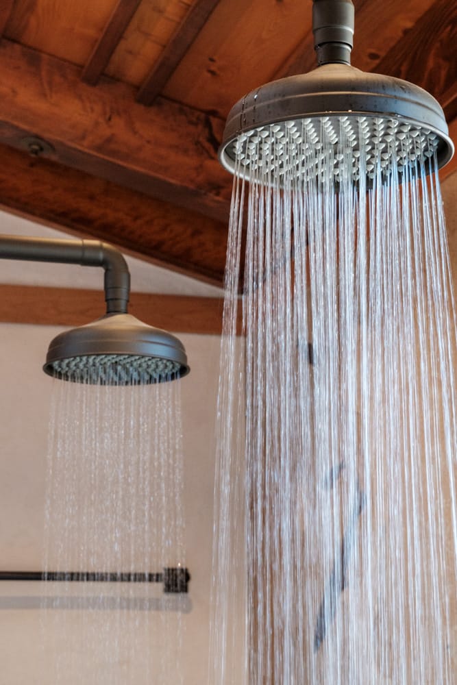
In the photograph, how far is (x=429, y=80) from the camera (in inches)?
88.4

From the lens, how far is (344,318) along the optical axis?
9.18 ft

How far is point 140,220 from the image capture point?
12.1 feet

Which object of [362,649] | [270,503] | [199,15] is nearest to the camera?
[199,15]

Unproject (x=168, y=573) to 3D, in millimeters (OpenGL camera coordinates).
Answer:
(-252, -964, -3725)

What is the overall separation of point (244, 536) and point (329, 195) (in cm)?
284

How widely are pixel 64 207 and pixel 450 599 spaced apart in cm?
223

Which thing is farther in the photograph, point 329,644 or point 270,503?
point 270,503

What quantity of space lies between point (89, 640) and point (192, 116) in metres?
2.13

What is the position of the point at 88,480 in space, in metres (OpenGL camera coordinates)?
(-0.58, -0.58, -3.72)

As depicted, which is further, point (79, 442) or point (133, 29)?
point (79, 442)

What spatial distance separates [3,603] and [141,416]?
37.0 inches

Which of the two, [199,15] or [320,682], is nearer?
[199,15]

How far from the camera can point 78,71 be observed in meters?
2.78

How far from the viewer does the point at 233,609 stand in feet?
12.2

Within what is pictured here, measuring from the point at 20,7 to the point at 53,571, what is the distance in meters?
2.19

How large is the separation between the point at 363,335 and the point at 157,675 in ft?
6.37

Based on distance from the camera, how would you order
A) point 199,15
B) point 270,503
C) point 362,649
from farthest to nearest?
point 270,503 > point 362,649 > point 199,15

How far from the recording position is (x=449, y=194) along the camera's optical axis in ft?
8.39

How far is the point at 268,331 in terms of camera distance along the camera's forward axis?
371 cm

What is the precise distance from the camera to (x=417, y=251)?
258cm

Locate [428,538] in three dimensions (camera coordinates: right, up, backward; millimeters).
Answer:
(571, -559, -2545)

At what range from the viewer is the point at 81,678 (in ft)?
11.8
